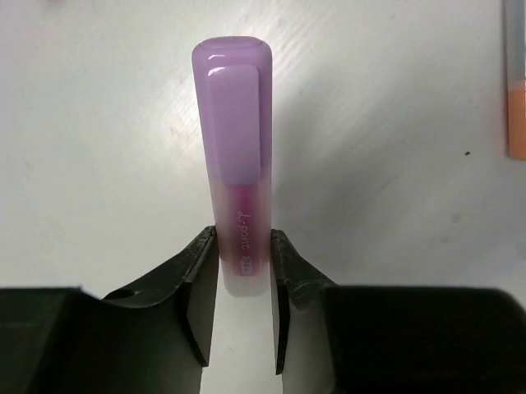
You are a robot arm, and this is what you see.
how wide the slim lilac highlighter is (centimetres)? Just the number. 2.2
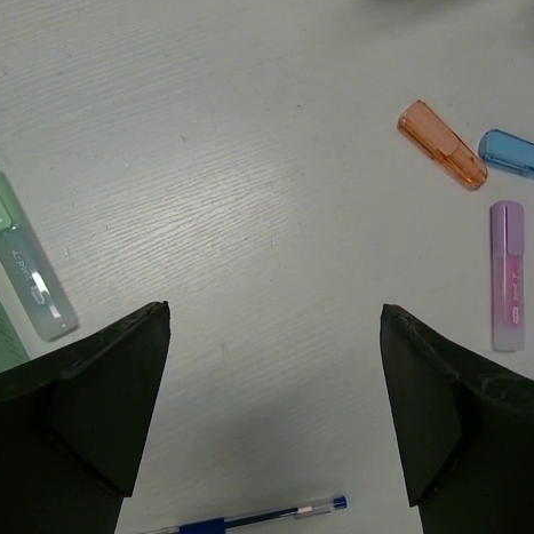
how wide the orange highlighter located at x=420, y=122 is (centimetres)? Just the number. 2.6
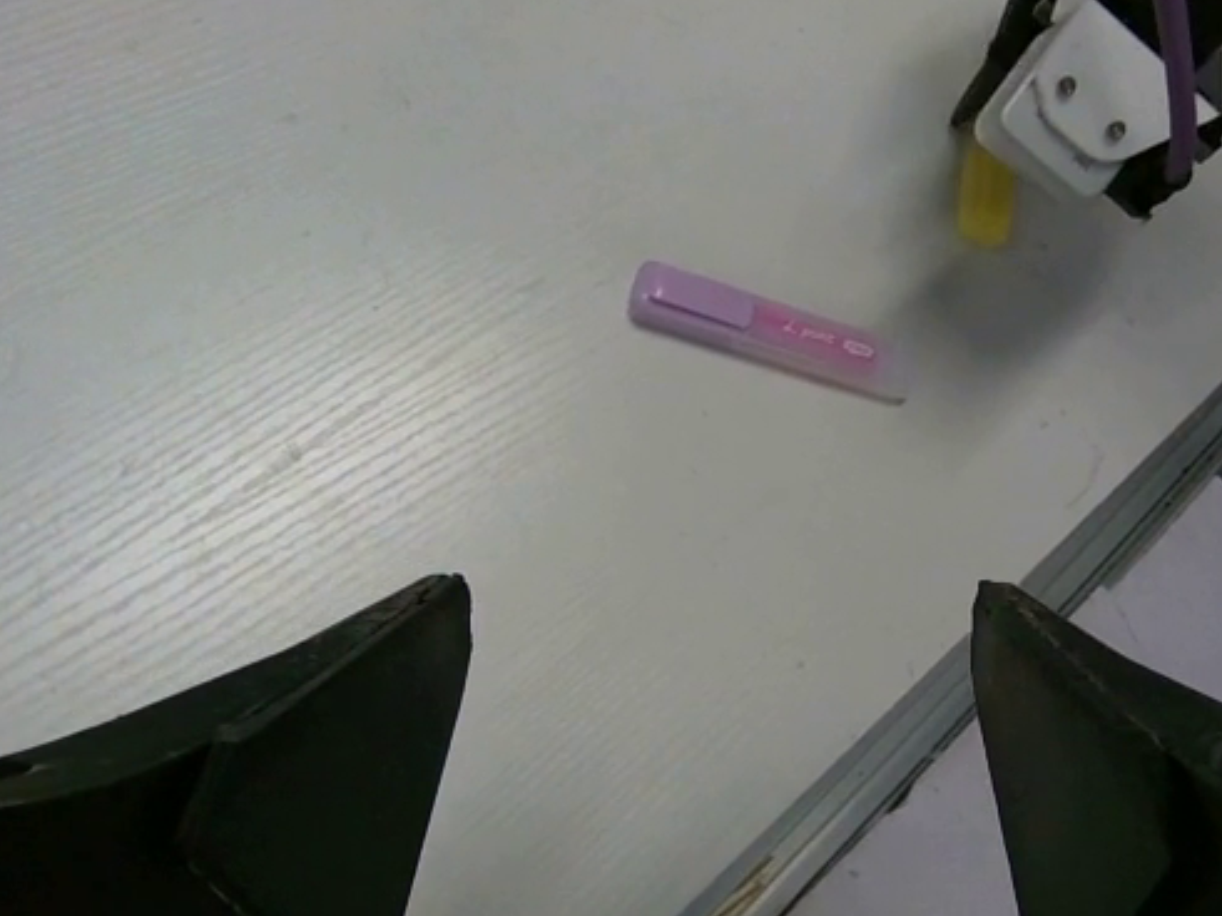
how wide the purple highlighter located at x=678, y=302 is (centimetres)? Just the number. 2.4
